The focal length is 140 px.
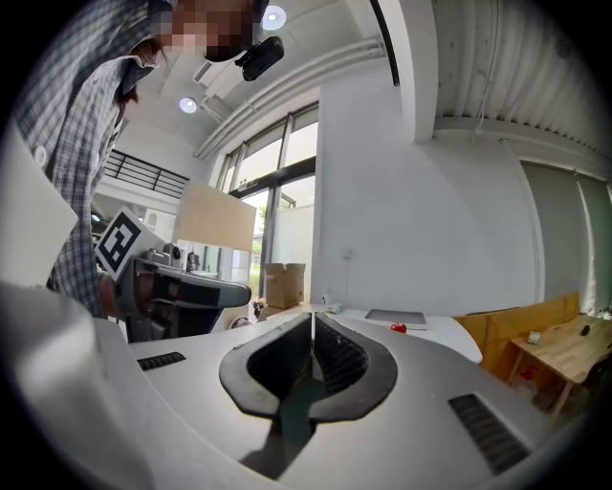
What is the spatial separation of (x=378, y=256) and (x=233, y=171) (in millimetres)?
4231

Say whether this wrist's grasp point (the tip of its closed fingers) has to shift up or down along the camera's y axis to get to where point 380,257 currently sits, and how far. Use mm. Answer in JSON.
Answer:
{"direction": "down", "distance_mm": 70}

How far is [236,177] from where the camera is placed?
355.3 cm

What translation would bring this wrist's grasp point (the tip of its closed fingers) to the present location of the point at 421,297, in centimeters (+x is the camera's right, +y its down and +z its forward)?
(91.8, 38.6, 87.8)

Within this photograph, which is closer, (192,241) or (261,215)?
(192,241)

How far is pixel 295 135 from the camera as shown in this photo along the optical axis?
8.638 ft

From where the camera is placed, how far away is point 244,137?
11.946 ft

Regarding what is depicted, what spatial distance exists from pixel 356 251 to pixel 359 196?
1.833 feet

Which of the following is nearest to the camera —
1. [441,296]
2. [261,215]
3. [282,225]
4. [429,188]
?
[441,296]

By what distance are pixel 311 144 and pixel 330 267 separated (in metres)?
2.27

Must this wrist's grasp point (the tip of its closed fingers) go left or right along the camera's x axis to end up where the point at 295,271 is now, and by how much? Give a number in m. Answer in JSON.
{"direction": "left", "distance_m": 0.149}

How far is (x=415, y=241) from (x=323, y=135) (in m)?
1.82

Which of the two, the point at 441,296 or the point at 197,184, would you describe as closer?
the point at 441,296

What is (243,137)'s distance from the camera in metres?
3.63

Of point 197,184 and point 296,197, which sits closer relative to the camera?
point 197,184

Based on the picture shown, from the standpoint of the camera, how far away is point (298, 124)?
8.982 ft

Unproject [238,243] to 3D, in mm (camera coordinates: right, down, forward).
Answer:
(-974, -7, 1817)

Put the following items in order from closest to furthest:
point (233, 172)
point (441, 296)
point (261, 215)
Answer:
point (441, 296), point (261, 215), point (233, 172)

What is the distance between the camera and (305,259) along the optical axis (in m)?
1.95

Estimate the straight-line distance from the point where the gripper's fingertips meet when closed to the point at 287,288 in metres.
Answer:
1.32

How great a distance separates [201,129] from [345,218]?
22.264 feet

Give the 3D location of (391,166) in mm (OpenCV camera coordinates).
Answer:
(822, -798, 1257)

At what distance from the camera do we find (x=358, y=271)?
129.3 centimetres

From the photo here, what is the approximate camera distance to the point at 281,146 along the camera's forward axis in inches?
103.09

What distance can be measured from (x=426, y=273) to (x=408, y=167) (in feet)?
3.34

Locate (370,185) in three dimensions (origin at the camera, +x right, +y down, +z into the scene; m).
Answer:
(0.604, -0.599, 1.347)

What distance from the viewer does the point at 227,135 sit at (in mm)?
3632
